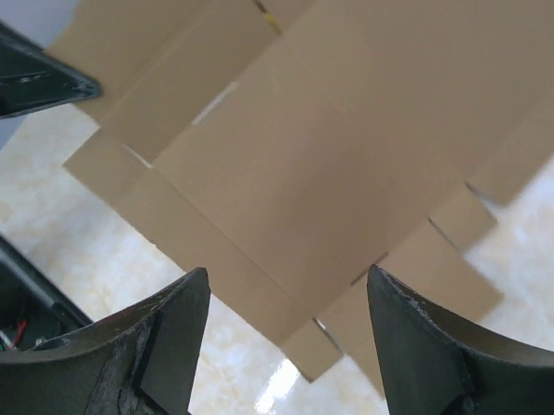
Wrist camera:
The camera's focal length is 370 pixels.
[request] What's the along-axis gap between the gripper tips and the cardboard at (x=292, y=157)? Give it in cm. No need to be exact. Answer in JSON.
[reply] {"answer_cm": 22}
